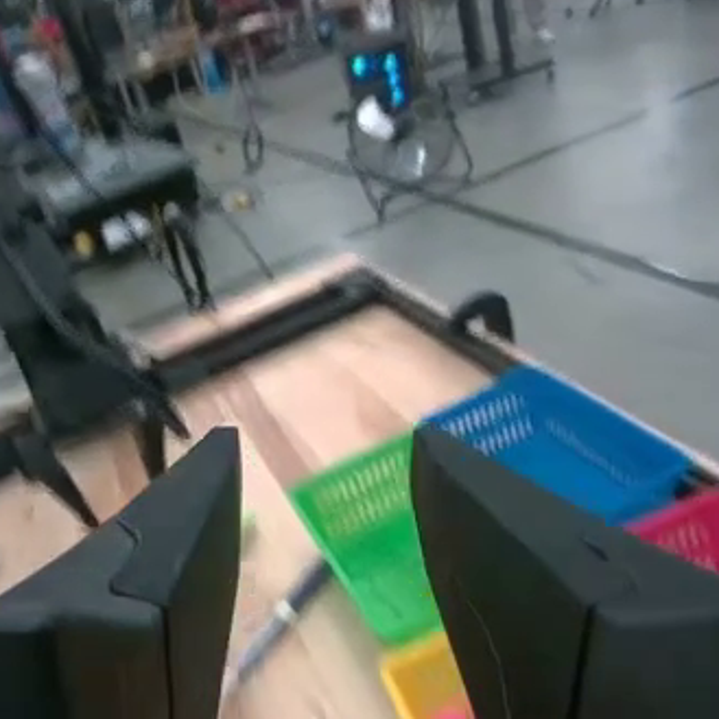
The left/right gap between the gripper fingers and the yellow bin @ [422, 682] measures 78 mm right.
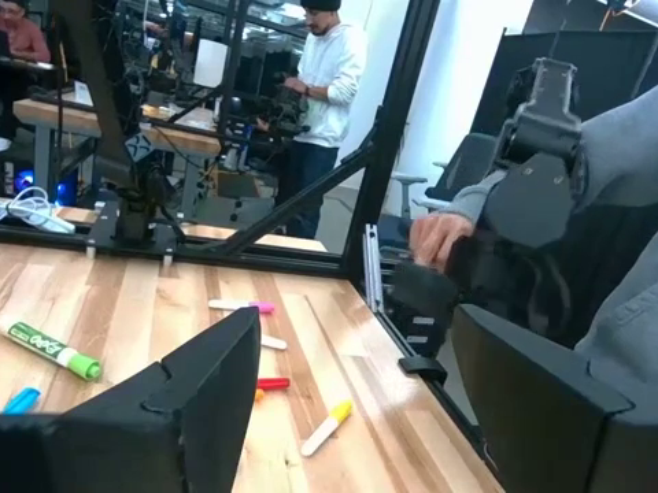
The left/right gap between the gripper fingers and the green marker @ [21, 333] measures 301 mm left.
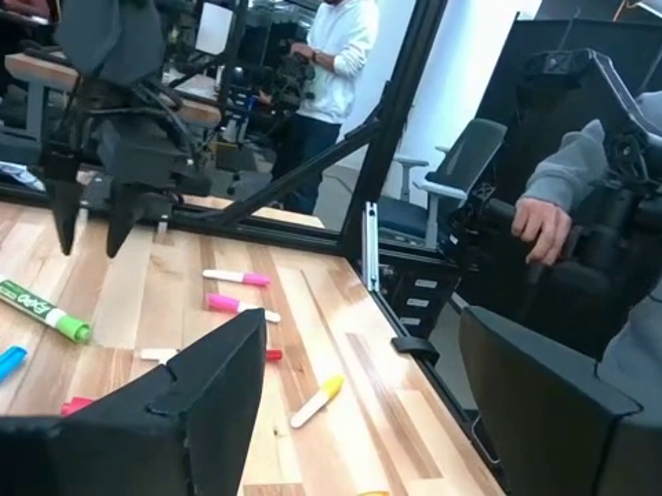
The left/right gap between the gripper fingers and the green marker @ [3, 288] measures 317 mm left.
